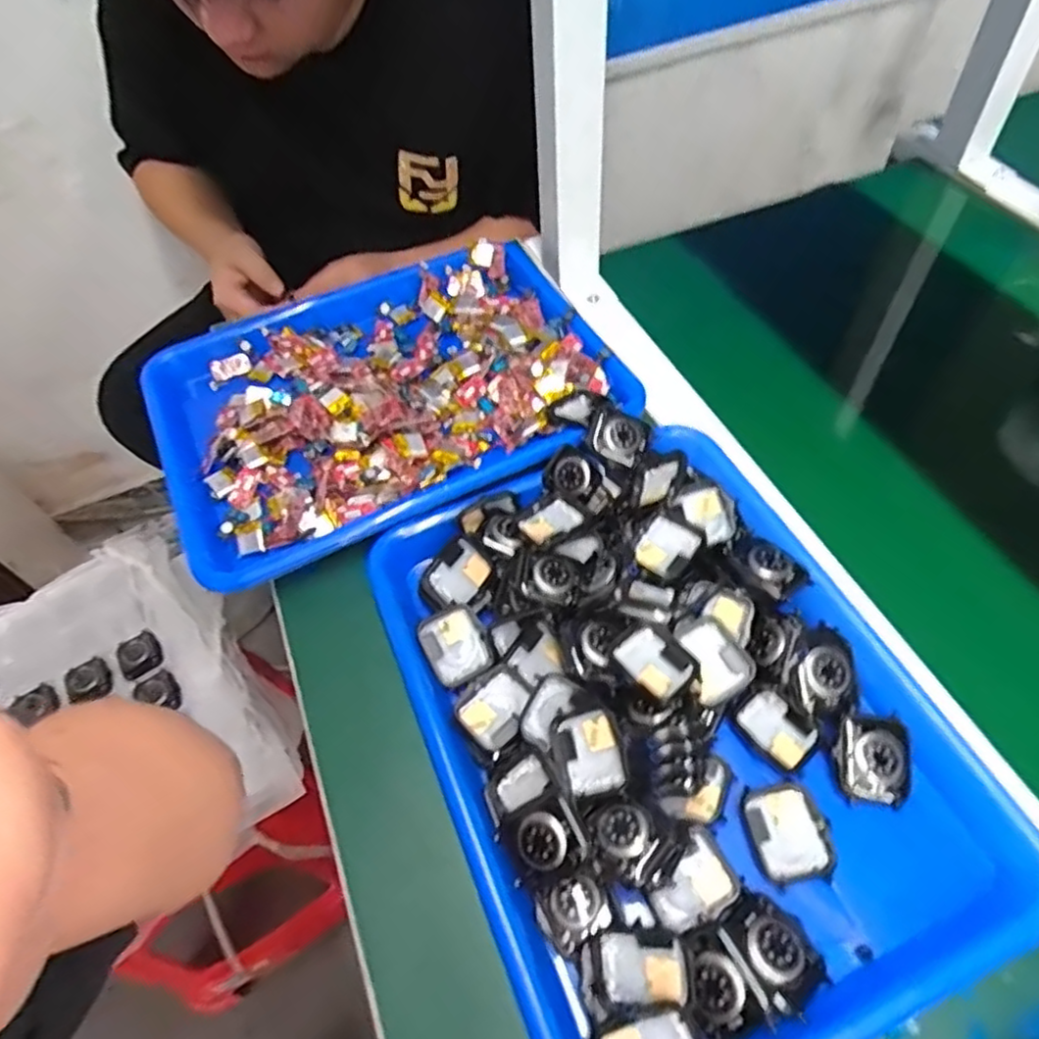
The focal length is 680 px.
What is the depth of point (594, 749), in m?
0.34
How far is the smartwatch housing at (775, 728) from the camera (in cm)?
37.4
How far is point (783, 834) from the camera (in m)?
0.34
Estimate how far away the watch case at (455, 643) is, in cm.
41.0
